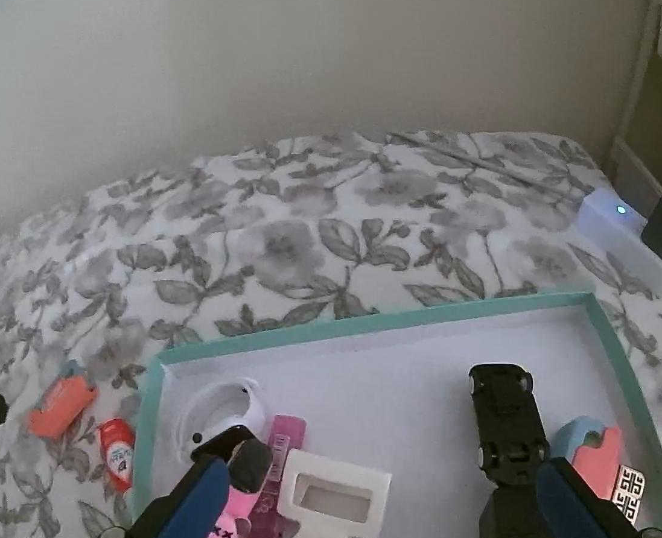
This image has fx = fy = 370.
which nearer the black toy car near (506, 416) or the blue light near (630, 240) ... black toy car
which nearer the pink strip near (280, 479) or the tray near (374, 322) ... pink strip
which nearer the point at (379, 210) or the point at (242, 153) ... point at (379, 210)
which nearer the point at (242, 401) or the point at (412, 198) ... point at (242, 401)
